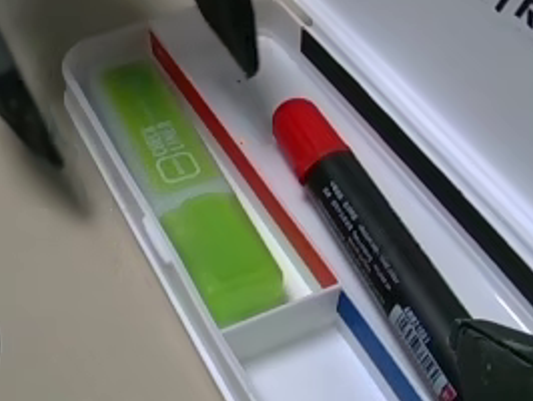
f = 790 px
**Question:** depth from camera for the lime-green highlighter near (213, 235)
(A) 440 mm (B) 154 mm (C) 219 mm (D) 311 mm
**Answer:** C

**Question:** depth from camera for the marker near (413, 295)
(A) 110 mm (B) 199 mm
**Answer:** B

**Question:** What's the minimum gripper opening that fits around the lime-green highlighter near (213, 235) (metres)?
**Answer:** 0.023 m.

